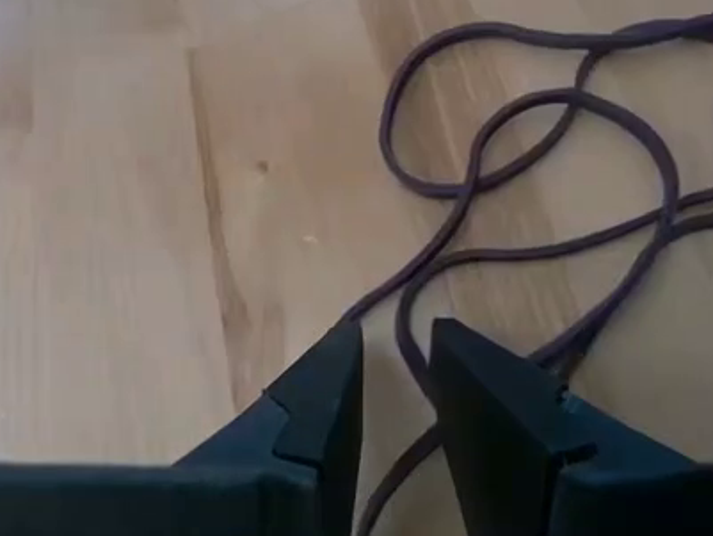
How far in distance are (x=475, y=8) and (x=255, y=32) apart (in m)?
0.055

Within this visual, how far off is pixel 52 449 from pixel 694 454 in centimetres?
12.4

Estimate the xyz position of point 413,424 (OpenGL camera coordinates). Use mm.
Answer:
(10, -29, -107)

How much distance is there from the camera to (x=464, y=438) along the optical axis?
88 millimetres

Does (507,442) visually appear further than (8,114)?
No

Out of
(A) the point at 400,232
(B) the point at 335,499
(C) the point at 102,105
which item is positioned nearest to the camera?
(B) the point at 335,499

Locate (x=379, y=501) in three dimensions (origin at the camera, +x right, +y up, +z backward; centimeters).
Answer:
(0.4, -4.2, -10.4)

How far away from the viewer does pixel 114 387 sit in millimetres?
123

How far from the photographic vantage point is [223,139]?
0.137 meters

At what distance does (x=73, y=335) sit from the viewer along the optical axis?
0.425 feet

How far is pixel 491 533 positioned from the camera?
0.079 m

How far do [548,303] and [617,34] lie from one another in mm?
60

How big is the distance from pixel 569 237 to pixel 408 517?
6.0 centimetres

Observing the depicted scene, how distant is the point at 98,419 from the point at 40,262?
0.043m

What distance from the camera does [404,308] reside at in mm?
113

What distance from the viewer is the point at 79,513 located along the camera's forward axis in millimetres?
35

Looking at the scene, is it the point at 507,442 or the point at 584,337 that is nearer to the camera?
the point at 507,442

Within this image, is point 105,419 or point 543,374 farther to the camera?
point 105,419

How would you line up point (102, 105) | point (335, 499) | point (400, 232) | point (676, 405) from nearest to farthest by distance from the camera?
point (335, 499)
point (676, 405)
point (400, 232)
point (102, 105)

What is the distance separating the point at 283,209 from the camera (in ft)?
0.419

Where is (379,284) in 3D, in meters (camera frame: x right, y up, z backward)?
(0.005, -0.003, -0.117)

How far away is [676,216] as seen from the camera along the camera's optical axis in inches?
4.26

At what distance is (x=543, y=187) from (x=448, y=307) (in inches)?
1.21
